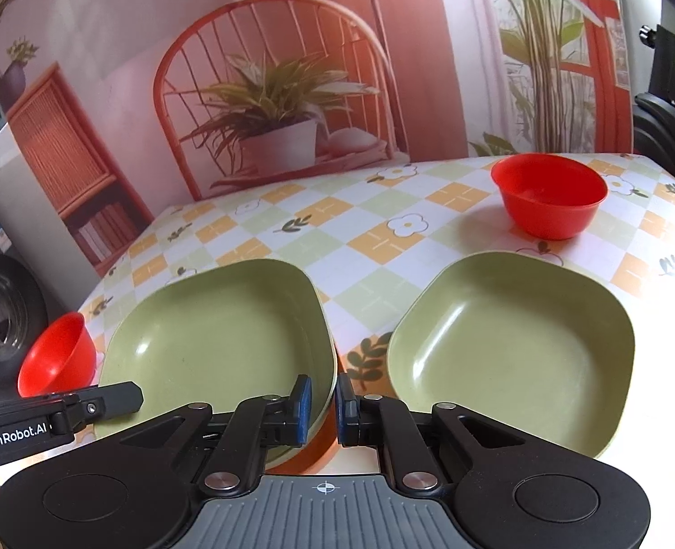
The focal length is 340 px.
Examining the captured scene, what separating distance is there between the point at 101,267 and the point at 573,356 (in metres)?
0.89

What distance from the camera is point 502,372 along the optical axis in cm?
18.9

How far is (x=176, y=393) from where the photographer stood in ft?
0.55

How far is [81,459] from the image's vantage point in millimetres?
48

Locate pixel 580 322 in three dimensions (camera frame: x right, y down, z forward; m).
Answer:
(0.168, 0.028, 0.186)

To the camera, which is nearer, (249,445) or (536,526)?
(536,526)

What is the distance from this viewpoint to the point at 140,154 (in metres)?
0.55

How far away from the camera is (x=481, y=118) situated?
0.52m

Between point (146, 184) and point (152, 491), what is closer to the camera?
point (152, 491)

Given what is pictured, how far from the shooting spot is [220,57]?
0.45m

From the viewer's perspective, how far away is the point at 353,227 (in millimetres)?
363

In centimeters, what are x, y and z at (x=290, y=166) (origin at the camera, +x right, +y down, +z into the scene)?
(-8.6, -20.1, 60.2)

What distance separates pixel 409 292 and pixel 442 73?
0.43 m

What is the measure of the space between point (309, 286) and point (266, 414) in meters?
0.09

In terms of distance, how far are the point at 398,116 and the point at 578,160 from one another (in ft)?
1.03

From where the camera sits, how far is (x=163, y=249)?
1.508 feet

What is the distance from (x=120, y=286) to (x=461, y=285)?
17.45 inches

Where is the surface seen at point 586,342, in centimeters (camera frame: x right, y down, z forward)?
(16.9, 4.1, 17.8)

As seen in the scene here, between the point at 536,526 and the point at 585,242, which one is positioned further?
the point at 585,242

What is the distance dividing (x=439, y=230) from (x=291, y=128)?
368mm

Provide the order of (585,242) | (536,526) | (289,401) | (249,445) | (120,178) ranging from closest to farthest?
(536,526)
(249,445)
(289,401)
(585,242)
(120,178)

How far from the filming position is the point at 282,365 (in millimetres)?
166

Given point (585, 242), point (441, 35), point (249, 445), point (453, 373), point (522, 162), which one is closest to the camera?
point (249, 445)
